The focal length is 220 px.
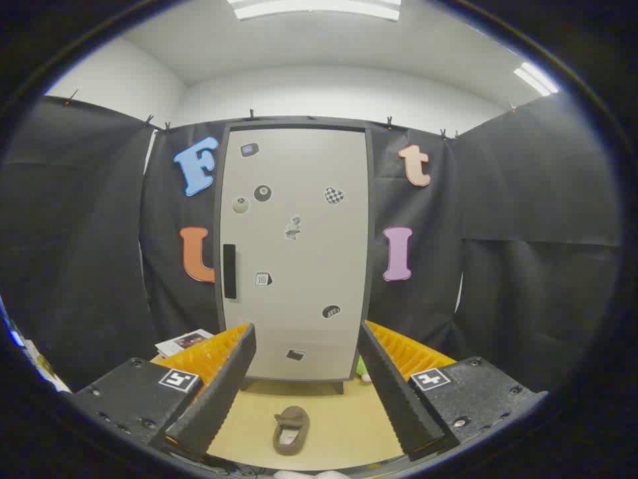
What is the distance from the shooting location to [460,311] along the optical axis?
1.059 metres

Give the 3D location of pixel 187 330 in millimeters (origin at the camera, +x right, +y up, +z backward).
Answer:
(-733, -582, -957)

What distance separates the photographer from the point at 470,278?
3.369ft

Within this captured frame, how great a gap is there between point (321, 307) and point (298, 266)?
0.426ft

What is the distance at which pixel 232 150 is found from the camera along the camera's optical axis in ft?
1.620

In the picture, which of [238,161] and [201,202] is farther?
[201,202]

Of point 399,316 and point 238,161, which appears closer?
point 238,161

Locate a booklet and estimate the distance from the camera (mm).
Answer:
[183, 343], 639 mm

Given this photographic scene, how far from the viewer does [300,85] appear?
3.599 ft

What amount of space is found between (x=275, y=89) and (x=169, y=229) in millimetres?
1210

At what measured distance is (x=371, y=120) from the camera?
1.085m

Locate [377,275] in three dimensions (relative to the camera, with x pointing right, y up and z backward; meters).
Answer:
(0.296, -0.201, -1.048)

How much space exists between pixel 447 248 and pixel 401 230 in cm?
32.1

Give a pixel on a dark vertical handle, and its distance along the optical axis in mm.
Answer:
(229, 271), 491 mm

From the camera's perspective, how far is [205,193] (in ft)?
3.319

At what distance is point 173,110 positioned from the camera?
1.020m

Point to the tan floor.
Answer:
[335, 419]

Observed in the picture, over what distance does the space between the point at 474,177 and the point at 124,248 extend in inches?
77.69

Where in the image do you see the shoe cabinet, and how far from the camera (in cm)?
[296, 252], 50.1 cm

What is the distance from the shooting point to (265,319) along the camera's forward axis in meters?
0.503

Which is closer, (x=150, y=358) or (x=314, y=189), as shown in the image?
(x=314, y=189)
